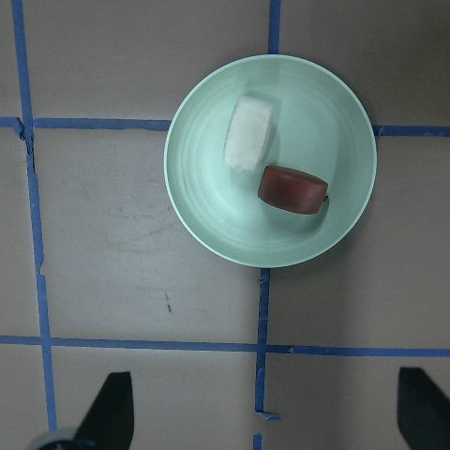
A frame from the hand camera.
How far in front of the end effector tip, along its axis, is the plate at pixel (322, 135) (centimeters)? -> Close to 27.6 cm.
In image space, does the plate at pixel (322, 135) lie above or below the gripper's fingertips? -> In the picture, the plate at pixel (322, 135) is above the gripper's fingertips.
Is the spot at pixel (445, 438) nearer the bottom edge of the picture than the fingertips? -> Yes.
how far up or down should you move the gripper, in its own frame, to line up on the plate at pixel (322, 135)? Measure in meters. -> Go 0.115 m up.
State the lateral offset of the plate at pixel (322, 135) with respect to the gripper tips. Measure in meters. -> From here, 0.077 m to the right.
